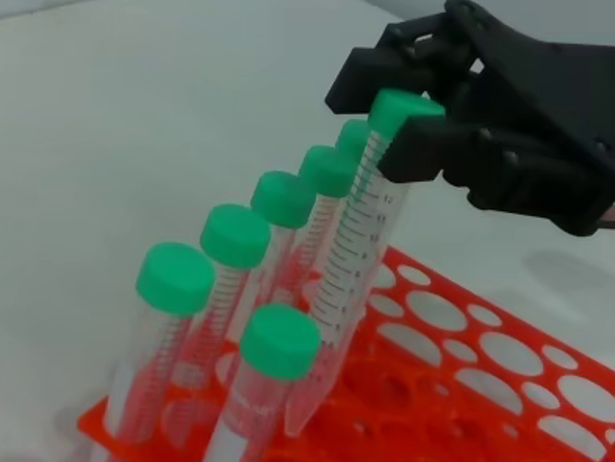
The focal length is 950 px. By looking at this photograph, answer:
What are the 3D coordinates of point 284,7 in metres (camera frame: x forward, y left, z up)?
(0.863, 0.022, 0.198)

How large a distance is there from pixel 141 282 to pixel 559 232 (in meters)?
0.456

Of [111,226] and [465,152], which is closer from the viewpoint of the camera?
[465,152]

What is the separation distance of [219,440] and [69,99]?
35.3cm

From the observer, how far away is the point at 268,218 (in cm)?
33.4

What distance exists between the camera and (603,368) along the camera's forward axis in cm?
43.0

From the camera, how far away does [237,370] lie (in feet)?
0.887

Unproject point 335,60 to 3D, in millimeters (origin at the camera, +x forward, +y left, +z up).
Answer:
(799, -22, 140)

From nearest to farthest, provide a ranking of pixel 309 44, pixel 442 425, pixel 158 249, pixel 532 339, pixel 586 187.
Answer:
pixel 158 249 → pixel 586 187 → pixel 442 425 → pixel 532 339 → pixel 309 44

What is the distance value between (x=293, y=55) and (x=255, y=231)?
1.602ft

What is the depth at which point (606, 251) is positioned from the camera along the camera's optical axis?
67.0 cm

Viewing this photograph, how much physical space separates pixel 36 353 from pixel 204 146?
0.774 feet

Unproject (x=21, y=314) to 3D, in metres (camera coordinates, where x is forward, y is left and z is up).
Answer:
(0.400, 0.123, -0.035)

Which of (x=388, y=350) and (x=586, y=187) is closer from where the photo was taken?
(x=586, y=187)

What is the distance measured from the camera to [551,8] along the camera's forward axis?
90.8 centimetres

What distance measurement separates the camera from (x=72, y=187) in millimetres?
498

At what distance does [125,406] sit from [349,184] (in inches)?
5.03

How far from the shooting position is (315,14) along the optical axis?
876 millimetres

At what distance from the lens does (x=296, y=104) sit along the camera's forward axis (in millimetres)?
694

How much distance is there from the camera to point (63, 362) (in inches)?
15.19

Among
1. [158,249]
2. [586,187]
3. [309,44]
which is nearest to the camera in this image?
[158,249]

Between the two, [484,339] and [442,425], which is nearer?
[442,425]

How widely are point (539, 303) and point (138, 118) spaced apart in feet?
0.874
